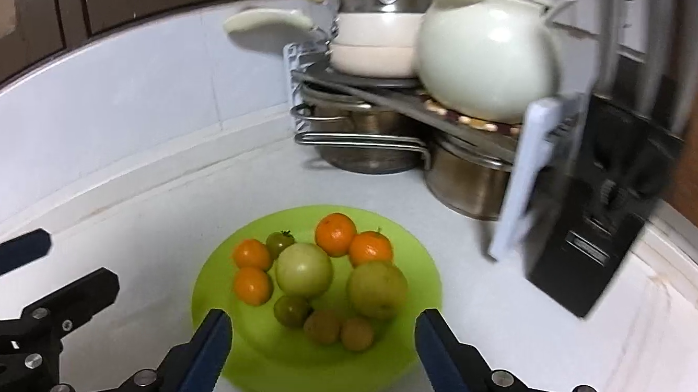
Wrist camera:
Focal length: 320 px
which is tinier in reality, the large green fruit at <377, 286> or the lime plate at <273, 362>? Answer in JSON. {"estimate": "large green fruit"}
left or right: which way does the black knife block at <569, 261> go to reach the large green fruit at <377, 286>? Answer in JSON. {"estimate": "left"}
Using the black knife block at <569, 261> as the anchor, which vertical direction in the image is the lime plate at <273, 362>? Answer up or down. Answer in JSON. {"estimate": "down"}
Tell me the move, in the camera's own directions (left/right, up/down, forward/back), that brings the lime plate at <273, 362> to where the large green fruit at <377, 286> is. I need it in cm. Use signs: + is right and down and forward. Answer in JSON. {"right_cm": 7.9, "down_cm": -5.9, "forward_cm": 0.7}
